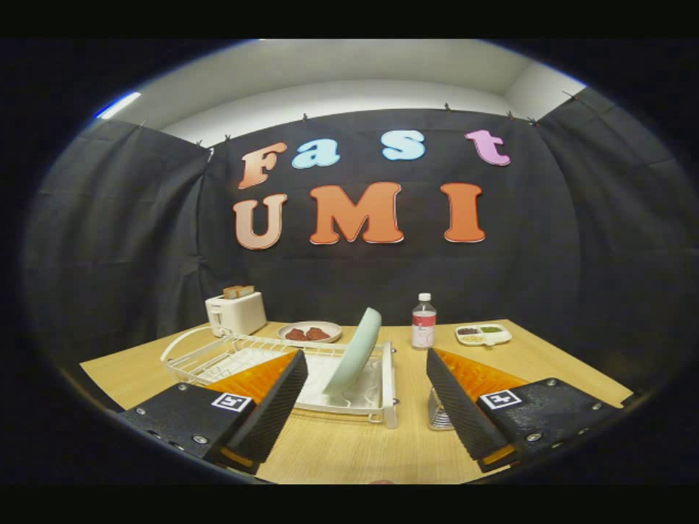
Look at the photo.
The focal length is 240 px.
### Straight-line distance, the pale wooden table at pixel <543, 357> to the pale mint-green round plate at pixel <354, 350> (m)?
0.474

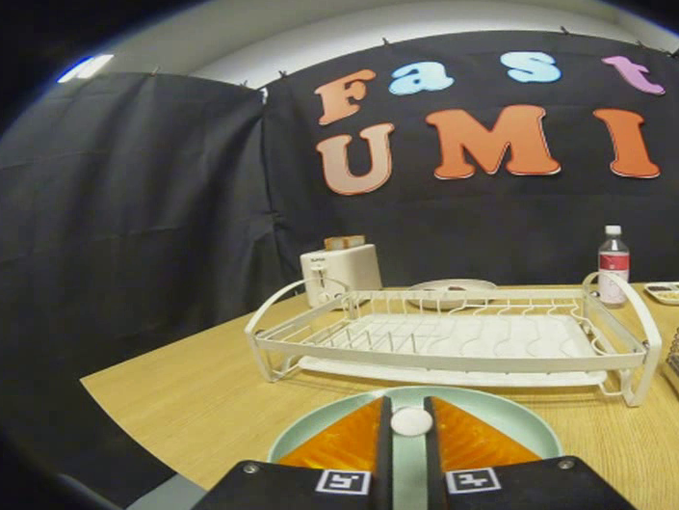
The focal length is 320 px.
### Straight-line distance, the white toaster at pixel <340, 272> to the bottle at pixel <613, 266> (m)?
0.530

